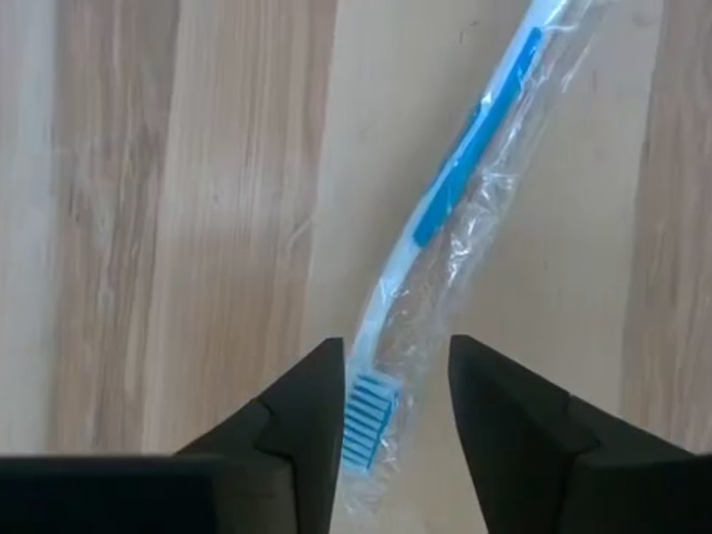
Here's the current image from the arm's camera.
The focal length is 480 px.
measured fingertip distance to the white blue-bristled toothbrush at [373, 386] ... 29 mm
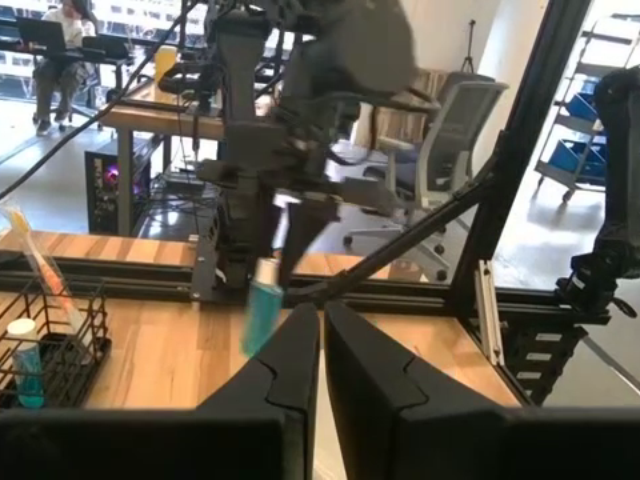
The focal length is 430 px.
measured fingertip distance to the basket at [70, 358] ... 435 mm
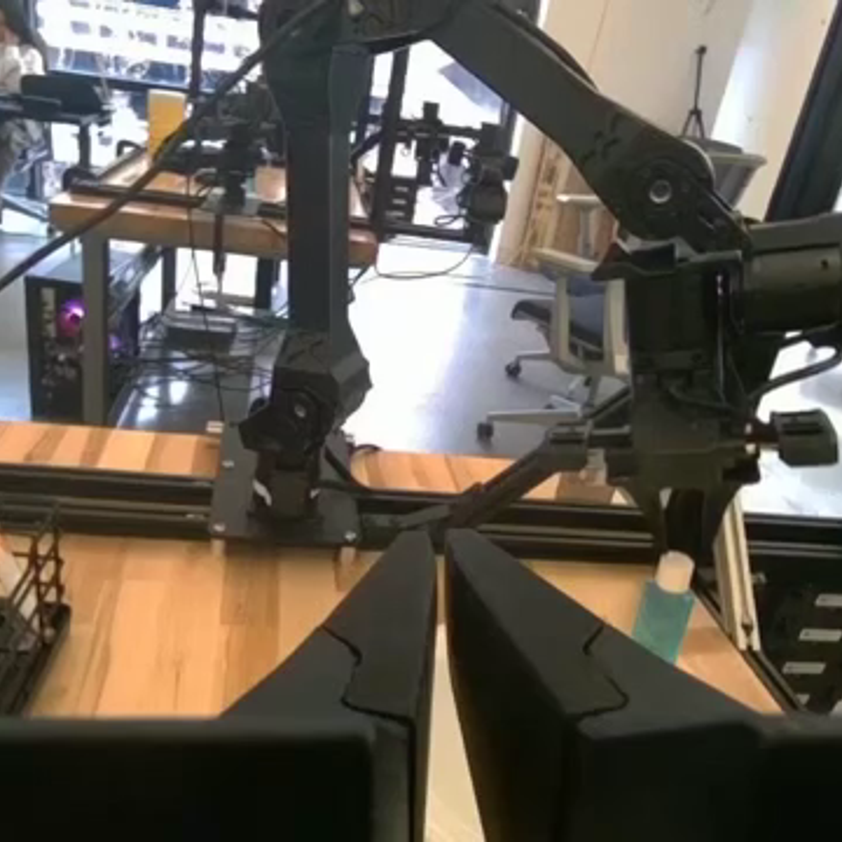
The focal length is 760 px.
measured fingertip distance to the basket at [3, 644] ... 443 mm
